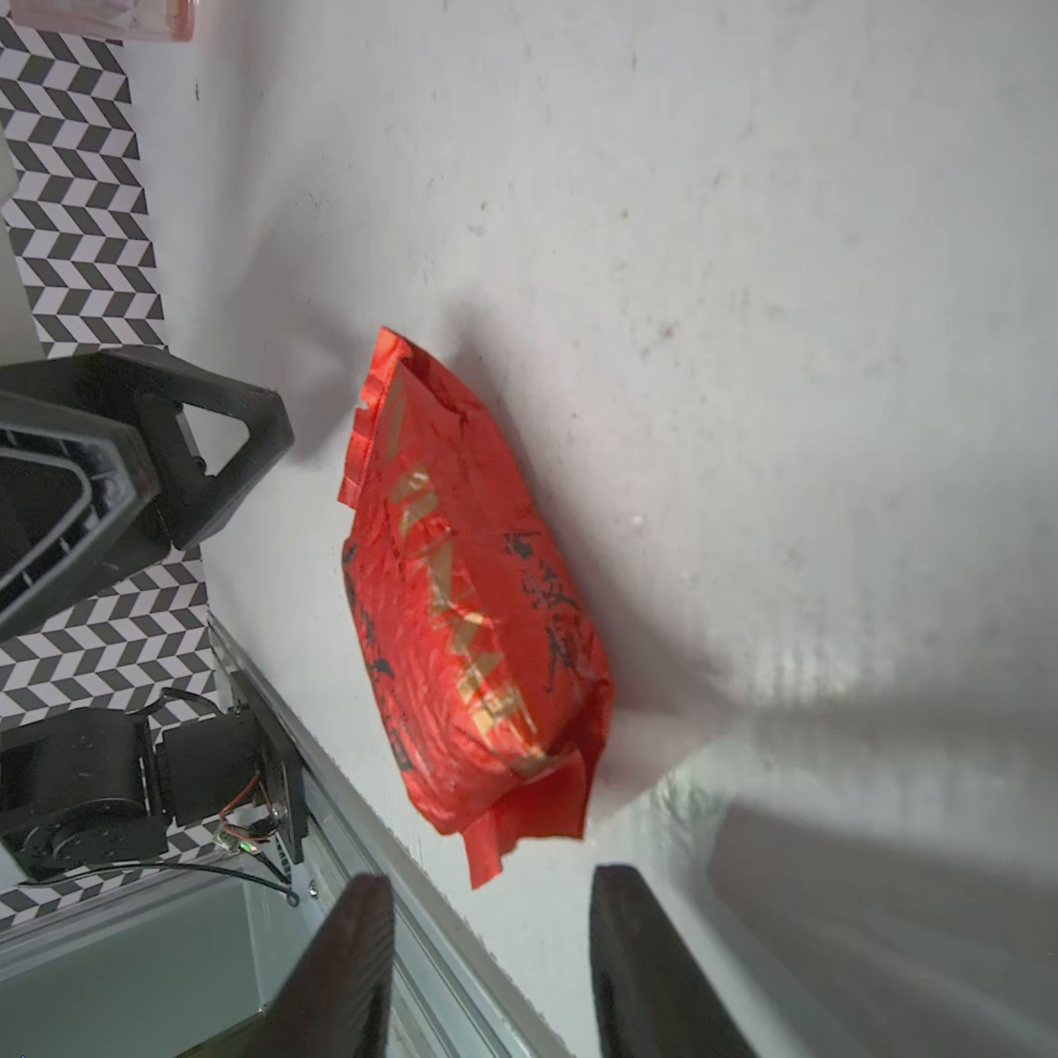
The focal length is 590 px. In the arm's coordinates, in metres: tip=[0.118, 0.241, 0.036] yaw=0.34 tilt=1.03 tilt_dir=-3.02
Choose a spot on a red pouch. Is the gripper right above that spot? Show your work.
Red pouch: pixel (484, 655)
Going straight down, the gripper lands at: (491, 867)
Error right in the picture: about 0.001 m
Error up in the picture: about 0.037 m
Picture right, in the arm's axes = (cos(yaw), sin(yaw)) = (cos(0.34), sin(0.34)) = (0.943, 0.333)
Picture up, in the arm's axes = (-sin(yaw), cos(yaw)) = (-0.333, 0.943)
Move = error right * picture right + error up * picture up = 0.001 * (0.943, 0.333) + 0.037 * (-0.333, 0.943) = (-0.011, 0.035) m
New position = tip + move = (0.118, 0.241) + (-0.011, 0.035) = (0.107, 0.276) m
Length of the move = sqrt((-0.011)^2 + 0.035^2) = 0.037 m
Lined up (within 0.02 m)? 0.037 >= 0.02, so no
